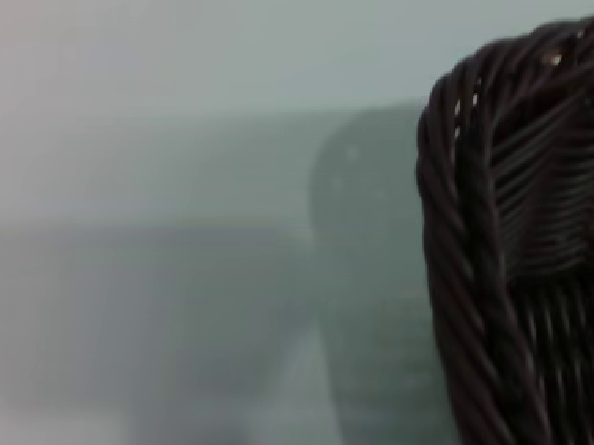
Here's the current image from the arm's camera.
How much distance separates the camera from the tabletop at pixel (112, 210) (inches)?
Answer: 12.4
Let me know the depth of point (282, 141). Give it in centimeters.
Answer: 33.6
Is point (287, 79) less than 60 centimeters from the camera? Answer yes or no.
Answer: Yes.
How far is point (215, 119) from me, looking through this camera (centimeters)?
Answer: 33.6
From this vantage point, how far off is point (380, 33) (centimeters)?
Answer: 36.6
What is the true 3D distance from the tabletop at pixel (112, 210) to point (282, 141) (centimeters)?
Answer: 6.3
